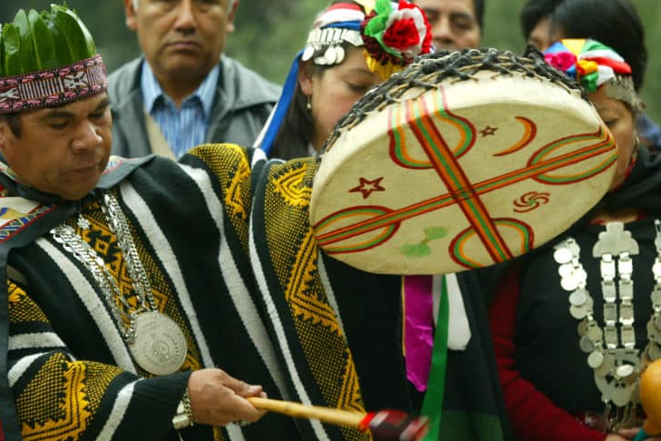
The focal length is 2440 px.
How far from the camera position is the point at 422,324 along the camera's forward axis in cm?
686

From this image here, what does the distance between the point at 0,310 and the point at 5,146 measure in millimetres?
613

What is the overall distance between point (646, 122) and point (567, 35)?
98cm

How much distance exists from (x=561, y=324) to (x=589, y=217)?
448 mm

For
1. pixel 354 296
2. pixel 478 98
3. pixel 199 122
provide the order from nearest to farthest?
pixel 478 98
pixel 354 296
pixel 199 122

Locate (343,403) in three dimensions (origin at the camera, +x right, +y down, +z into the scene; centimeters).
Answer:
(3, 49, 656)

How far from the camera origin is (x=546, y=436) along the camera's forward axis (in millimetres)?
7356

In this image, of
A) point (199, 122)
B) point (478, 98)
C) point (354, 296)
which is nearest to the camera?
point (478, 98)

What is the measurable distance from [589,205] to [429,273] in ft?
1.58

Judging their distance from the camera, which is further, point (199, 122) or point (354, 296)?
point (199, 122)

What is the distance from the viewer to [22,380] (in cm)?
600

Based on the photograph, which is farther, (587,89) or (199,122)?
(199,122)

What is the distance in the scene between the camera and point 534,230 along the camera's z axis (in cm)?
660

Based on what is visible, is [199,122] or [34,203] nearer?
[34,203]

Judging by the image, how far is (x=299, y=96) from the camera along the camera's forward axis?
7.90 metres

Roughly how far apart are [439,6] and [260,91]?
1.06 m

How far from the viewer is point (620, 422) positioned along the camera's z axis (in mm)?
7353

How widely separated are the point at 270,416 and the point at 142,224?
64 cm

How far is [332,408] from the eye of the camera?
21.0 feet

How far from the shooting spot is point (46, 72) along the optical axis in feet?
20.8

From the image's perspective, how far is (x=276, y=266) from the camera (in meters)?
6.63

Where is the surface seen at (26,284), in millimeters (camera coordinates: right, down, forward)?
(-788, 166, 6328)

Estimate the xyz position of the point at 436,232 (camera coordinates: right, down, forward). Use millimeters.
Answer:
(282, 33, 6494)
